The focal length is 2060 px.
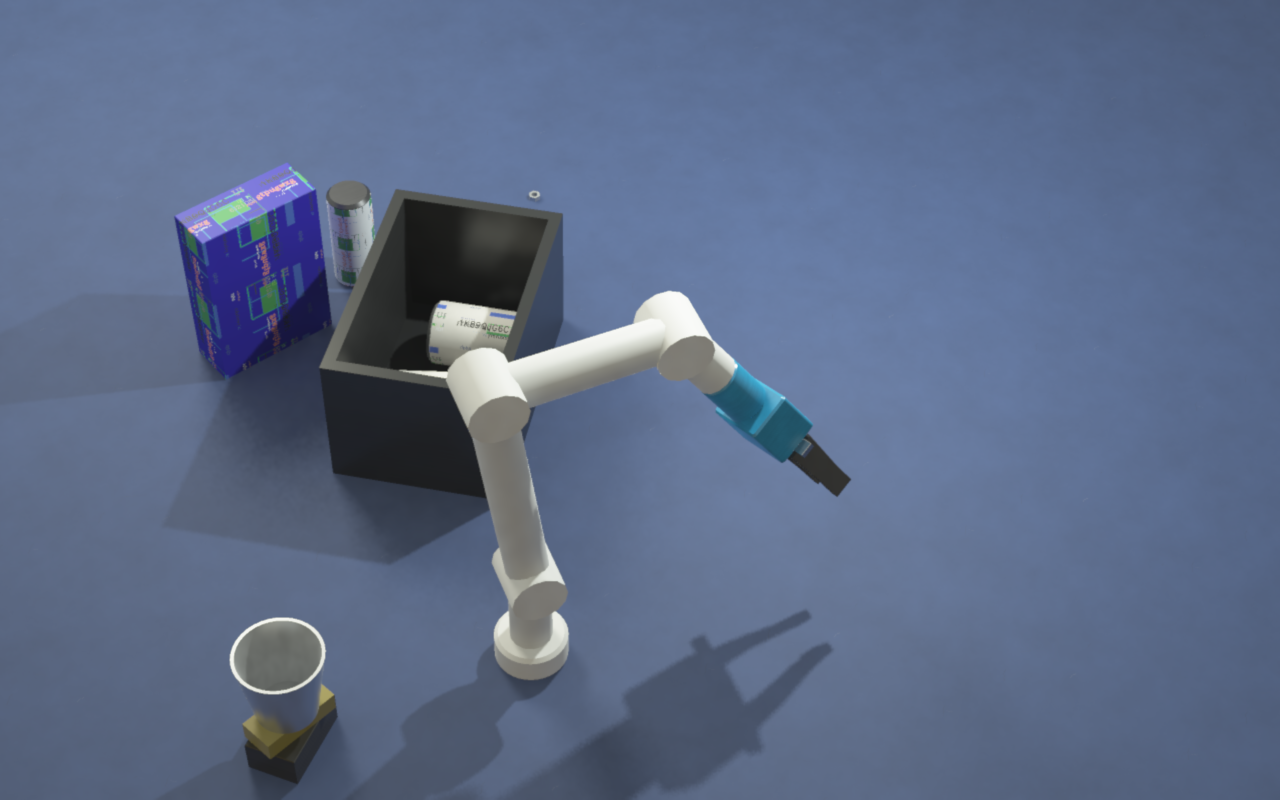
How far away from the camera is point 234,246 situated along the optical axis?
2.307 m

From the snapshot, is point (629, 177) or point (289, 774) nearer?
point (289, 774)

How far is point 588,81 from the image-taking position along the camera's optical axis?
283.5 centimetres

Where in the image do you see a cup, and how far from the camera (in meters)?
[280, 669], 2.042 meters

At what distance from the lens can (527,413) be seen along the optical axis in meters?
1.852

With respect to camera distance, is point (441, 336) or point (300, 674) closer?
point (300, 674)

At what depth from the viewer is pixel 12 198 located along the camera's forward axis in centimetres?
264.1

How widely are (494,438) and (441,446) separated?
1.348 feet

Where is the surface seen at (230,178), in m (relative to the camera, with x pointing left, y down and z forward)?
(0.531, -0.287, 2.678)

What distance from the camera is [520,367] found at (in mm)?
1867

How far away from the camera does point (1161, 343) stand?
2.504 meters

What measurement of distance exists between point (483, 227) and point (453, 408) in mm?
289

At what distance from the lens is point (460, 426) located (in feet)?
7.318

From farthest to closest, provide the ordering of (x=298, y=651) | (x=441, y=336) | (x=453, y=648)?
(x=441, y=336)
(x=453, y=648)
(x=298, y=651)

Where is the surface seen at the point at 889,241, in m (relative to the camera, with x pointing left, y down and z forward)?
(-0.317, -0.201, 2.621)

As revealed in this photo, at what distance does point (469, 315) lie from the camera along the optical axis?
94.52 inches

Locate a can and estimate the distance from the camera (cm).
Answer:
(350, 228), 246.6 cm

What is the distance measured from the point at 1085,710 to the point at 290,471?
0.910m

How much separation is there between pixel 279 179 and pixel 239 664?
24.46 inches
